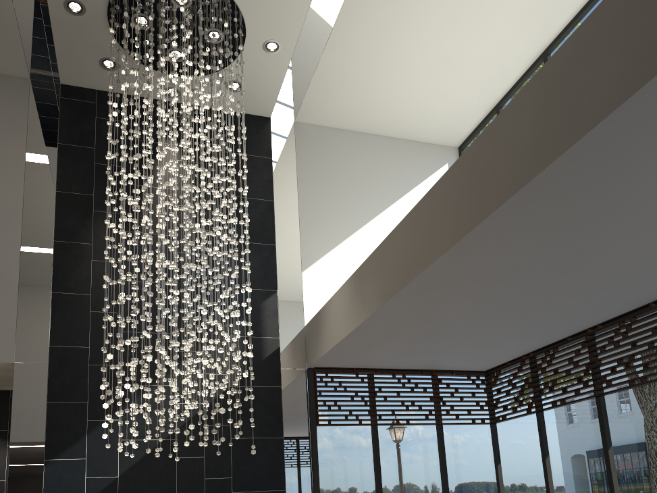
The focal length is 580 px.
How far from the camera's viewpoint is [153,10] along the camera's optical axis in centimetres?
613

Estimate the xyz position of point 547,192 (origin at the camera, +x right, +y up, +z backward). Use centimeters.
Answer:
(113, 27, -315)

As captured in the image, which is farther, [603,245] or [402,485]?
[402,485]

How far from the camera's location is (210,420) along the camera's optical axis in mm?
5801

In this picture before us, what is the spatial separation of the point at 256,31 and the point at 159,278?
2864 millimetres

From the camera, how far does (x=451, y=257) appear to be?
12.6ft

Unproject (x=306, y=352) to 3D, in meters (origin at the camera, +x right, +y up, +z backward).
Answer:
(-0.24, -1.16, -6.43)

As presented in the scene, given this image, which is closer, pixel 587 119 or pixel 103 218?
pixel 587 119

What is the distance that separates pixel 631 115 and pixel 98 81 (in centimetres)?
583

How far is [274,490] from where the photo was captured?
18.7ft

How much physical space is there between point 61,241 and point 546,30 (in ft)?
17.8

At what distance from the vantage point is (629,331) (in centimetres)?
508

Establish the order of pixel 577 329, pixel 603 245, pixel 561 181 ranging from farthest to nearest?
pixel 577 329 > pixel 603 245 > pixel 561 181

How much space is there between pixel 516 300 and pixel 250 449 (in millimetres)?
3067

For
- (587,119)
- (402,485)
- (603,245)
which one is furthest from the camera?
(402,485)

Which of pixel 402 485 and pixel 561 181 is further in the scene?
pixel 402 485

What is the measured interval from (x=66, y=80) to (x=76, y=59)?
37 centimetres

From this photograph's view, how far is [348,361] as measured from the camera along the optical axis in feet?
20.3

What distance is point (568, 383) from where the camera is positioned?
573 centimetres

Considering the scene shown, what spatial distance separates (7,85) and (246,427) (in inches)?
173

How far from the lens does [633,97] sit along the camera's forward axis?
2.52 meters

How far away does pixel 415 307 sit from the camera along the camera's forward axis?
468 centimetres

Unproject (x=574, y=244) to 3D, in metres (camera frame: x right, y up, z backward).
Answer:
(1.54, 0.00, -3.76)
